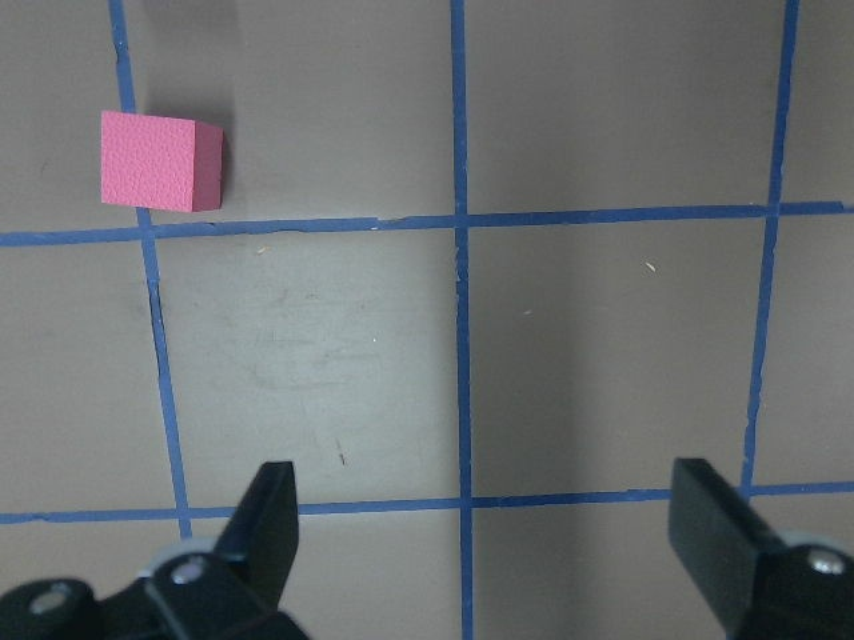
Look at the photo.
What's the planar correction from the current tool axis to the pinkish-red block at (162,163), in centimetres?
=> left: 19.8 cm, up: 8.6 cm
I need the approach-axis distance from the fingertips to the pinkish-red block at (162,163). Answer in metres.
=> 0.268 m
